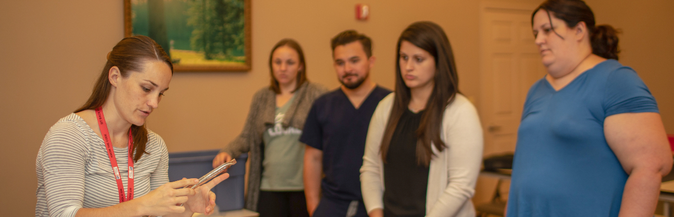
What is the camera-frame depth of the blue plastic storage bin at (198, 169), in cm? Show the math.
Edge pixels: (169, 180), (244, 180)
Real size across the line of sight: about 34.6 cm
Apparent size = 244 - 169 = 75 px
Focal length: about 450 px
Distance = focal length * real size / apparent size = 450 * 34.6 / 75 = 207.6 cm
